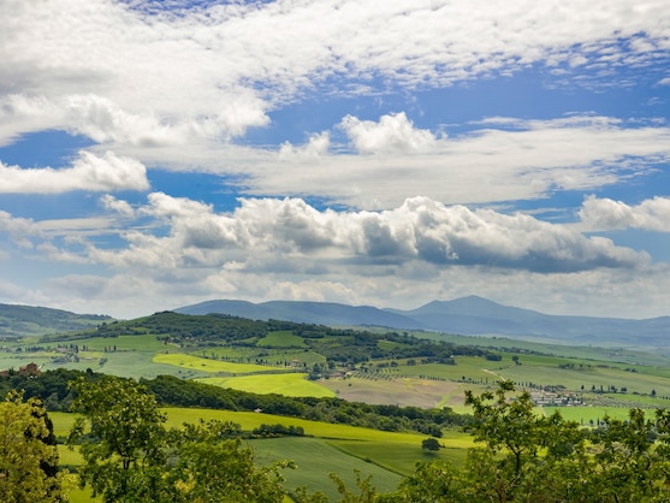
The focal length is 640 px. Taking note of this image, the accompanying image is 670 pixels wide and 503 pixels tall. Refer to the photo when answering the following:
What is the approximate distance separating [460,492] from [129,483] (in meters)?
21.9

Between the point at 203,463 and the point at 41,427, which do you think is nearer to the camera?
the point at 203,463

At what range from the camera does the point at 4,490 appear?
49.0m

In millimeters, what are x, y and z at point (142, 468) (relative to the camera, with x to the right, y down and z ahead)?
(-13200, 14897, 44068)

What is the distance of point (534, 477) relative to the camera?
42223 mm

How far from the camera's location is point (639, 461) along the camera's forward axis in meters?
41.4

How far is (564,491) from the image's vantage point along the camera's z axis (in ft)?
137

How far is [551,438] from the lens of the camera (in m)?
42.8

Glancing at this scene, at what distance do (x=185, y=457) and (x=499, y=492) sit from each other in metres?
20.8

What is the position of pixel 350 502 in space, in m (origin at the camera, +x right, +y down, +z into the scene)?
(1.24, 19.73, 50.30)

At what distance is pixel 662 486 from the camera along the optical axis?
130 ft

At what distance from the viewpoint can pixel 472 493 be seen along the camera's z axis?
4097 cm

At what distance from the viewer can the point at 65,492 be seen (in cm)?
5251

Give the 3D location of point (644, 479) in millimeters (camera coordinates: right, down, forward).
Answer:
(19252, 14192, 39543)

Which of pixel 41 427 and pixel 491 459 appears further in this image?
pixel 41 427

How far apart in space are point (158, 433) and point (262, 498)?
10.1m

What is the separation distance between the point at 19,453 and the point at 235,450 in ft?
64.9

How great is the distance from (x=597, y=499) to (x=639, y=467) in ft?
11.1

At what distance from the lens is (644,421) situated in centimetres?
4240

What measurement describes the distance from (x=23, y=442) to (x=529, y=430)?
38.9 metres
